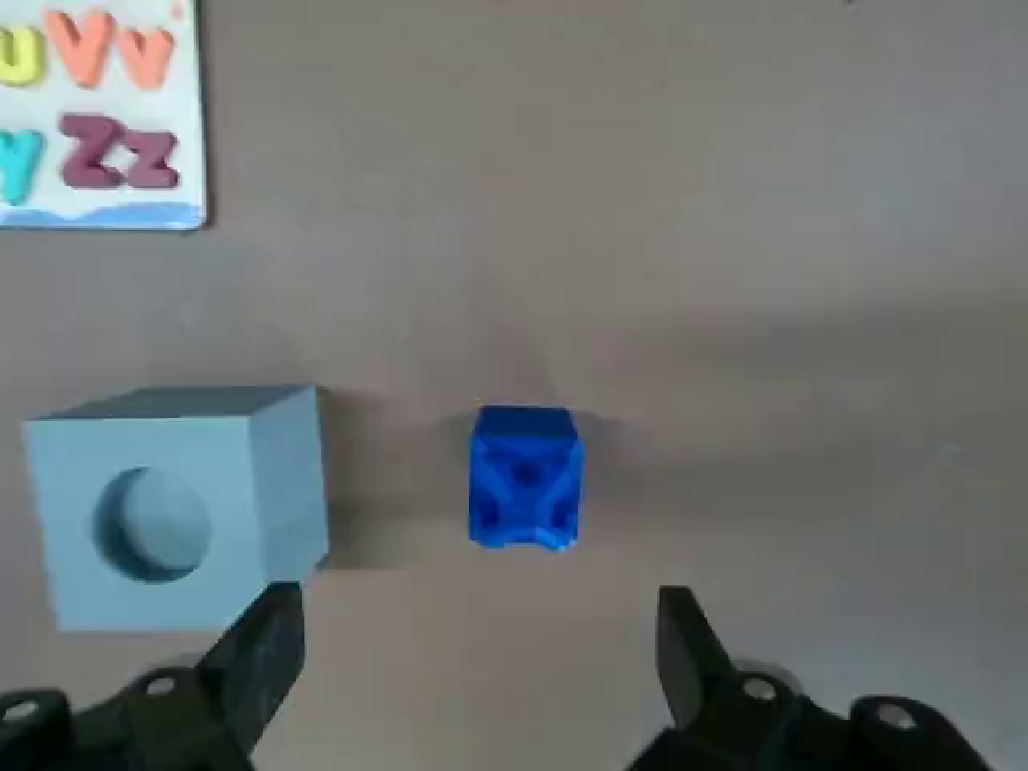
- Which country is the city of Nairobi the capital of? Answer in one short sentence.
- Nairobi is the capital of Kenya.
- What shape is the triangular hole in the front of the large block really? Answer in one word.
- Round
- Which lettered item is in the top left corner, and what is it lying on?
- A white board with colourful raised letters is lying on a plain greyish-brown surface.
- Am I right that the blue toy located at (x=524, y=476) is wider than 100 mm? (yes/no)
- No.
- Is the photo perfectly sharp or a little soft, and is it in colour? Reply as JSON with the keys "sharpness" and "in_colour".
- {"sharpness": "a little soft", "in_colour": true}
